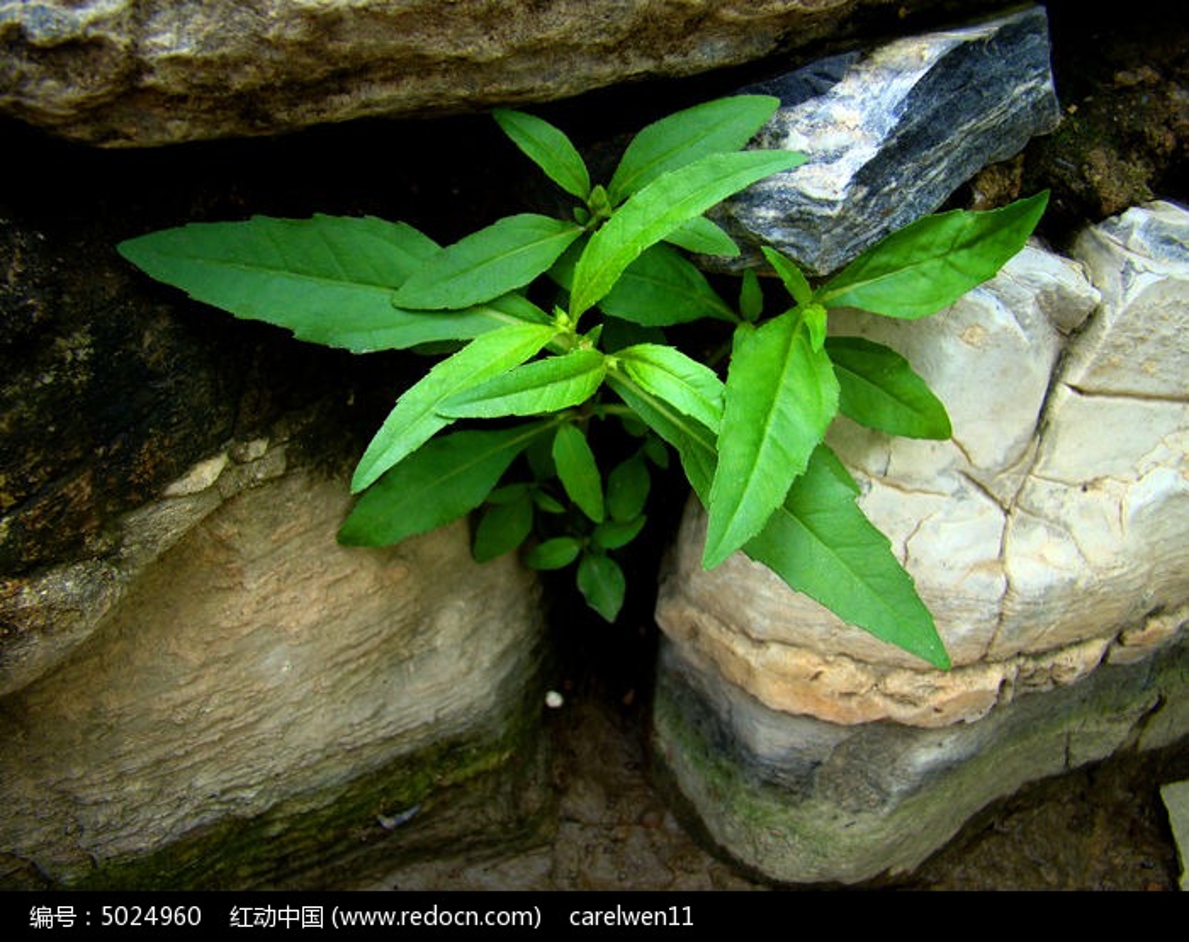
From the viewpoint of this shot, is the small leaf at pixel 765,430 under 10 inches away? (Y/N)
N
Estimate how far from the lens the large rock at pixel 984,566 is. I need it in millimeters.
452 millimeters
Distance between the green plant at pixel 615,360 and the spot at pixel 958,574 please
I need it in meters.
0.128 meters
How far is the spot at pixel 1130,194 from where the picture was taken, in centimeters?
44.5 centimeters
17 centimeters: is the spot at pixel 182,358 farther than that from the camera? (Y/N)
Y
